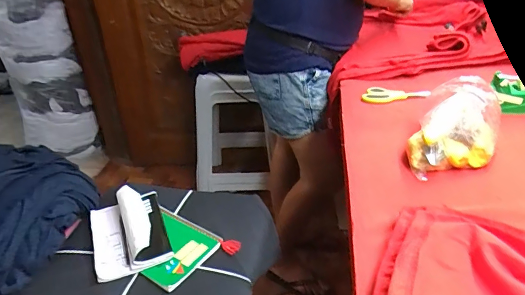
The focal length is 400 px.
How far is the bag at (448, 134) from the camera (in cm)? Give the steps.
Edges: (458, 77), (457, 168)
Real size ≈ 15.8 cm
Apparent size = √((458 − 457)² + (168 − 77)²) = 91 px
Distance = focal length × real size / apparent size = 400 × 15.8 / 91 = 69.5 cm
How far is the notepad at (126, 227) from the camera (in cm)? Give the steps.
Edges: (121, 186), (144, 270)
Real size ≈ 17.3 cm
Apparent size = √((144 − 121)² + (270 − 186)²) = 87 px
Distance = focal length × real size / apparent size = 400 × 17.3 / 87 = 79.5 cm
